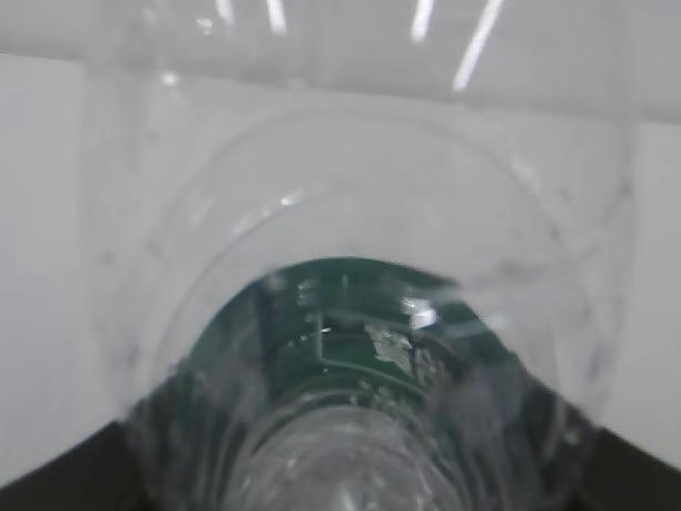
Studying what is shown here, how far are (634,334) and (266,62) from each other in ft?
0.952

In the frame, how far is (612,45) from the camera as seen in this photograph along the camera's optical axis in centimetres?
33.4

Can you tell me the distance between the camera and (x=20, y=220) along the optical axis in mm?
231

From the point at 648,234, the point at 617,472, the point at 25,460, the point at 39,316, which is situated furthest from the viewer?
the point at 648,234

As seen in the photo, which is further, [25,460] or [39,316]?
[39,316]

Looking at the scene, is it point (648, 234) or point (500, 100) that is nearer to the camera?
point (648, 234)

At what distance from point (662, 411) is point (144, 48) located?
36.2 centimetres

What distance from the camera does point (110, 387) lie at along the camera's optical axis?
6.80 inches

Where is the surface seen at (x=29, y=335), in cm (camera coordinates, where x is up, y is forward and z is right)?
(-2.6, 18.5, -10.3)

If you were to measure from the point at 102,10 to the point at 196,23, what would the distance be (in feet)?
0.193

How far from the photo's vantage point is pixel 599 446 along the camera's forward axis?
74 mm

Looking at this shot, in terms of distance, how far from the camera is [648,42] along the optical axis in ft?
1.072

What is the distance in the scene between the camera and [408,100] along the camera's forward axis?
384mm

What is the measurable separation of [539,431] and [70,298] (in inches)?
6.82

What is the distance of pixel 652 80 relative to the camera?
13.46 inches

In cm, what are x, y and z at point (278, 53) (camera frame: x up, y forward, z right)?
(13.9, 37.4, -4.3)

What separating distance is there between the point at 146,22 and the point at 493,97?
9.48 inches

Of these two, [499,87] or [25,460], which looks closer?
[25,460]

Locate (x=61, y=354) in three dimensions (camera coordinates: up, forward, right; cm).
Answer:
(-3.2, 18.0, -8.9)

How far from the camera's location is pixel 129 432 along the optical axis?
8.0 cm

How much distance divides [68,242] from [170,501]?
176mm

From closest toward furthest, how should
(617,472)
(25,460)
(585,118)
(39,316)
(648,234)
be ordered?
(617,472), (25,460), (39,316), (648,234), (585,118)

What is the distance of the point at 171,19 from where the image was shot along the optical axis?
1.179 ft
